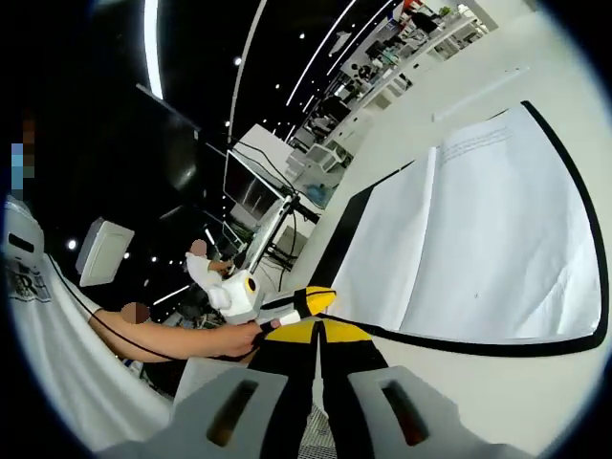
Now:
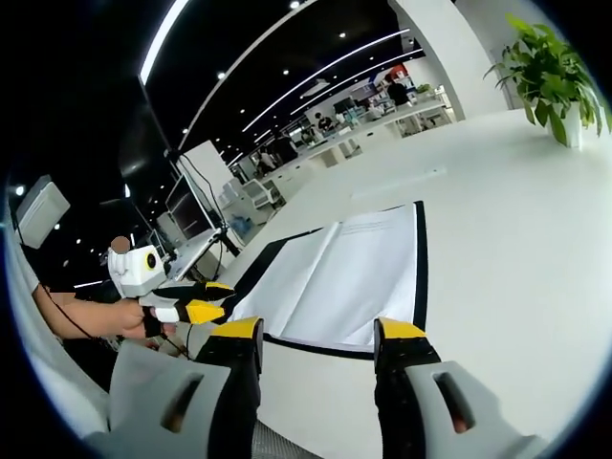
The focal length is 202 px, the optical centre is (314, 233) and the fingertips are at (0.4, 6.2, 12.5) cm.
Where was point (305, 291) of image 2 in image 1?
[426, 247]
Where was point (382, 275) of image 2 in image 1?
[539, 204]
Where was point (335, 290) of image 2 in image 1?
[475, 238]
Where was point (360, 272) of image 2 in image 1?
[502, 202]
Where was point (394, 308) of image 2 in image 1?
[578, 257]
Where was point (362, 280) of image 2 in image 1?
[513, 215]
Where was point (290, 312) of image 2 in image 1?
[410, 285]
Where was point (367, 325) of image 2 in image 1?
[550, 297]
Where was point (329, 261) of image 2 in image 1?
[447, 196]
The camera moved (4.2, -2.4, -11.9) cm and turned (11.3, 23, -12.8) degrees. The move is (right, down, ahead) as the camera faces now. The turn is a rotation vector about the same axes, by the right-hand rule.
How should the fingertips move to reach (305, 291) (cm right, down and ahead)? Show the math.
Match in image 1: (426, 247)
Lens distortion: too large to triangulate
Estimated depth ≈ 33.3 cm
Right of the camera = (x − centre x) × depth / focal length = (305 − 314) × 33.3 / 202 = -1.5 cm
Down from the camera = (y − centre y) × depth / focal length = (291 − 233) × 33.3 / 202 = 9.6 cm
Offset = (right, down, depth) − fingertips = (-1.5, 9.6, 33.3) − (0.4, 6.2, 12.5) = (-1.9, 3.4, 20.8) cm
Would closing now pinch that exact spot? no
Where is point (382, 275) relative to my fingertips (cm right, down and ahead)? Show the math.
Match in image 1: (539, 204)
Lens distortion: too large to triangulate
Estimated depth ≈ 26.6 cm
Right of the camera ≈ 9.6 cm
Down from the camera ≈ 5.9 cm
Offset = (right, down, depth) − fingertips = (9.6, 5.9, 26.6) − (0.4, 6.2, 12.5) = (9.2, -0.3, 14.1) cm
Would closing now pinch that exact spot? no
